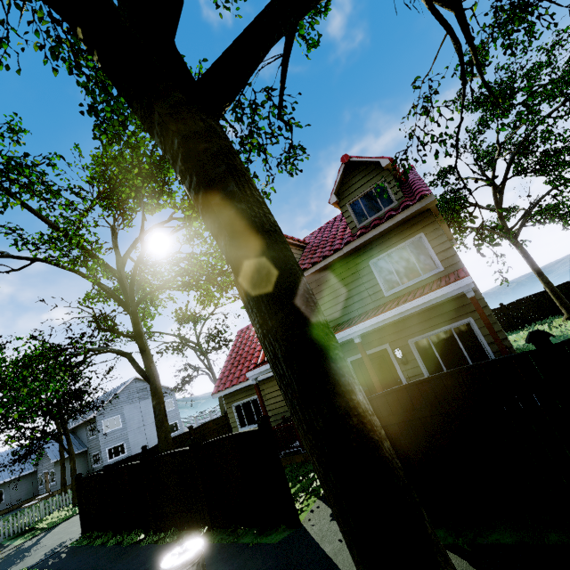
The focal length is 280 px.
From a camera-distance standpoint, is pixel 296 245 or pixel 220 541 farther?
pixel 296 245

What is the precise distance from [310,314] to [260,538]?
21.9 ft

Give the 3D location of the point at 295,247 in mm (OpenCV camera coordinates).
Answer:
(476, -1761, 13258)

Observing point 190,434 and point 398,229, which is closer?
point 398,229

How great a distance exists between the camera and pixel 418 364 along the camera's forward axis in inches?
365

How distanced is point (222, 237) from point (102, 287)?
16781 mm

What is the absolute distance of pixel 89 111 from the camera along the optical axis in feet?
19.5

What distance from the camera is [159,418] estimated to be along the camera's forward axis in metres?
13.9

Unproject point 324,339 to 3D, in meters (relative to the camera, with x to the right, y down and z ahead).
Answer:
(0.28, 0.38, 1.99)

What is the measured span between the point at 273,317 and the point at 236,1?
10.8 m

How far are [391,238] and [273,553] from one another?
8.99 metres

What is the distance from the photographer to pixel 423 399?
15.5 ft

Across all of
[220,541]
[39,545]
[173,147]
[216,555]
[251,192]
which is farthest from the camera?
[39,545]

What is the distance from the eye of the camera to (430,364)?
359 inches

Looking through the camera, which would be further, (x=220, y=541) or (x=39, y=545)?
(x=39, y=545)

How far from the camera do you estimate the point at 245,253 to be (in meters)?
2.03

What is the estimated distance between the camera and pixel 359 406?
1.83 meters

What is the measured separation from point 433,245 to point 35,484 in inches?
1977

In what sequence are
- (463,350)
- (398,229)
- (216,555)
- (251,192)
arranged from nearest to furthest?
1. (251,192)
2. (216,555)
3. (463,350)
4. (398,229)

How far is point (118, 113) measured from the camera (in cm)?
638

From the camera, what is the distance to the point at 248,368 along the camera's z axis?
48.2ft

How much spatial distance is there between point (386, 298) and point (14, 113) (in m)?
13.5

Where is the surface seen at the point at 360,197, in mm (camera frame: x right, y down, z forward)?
(2812, -3278, 10648)
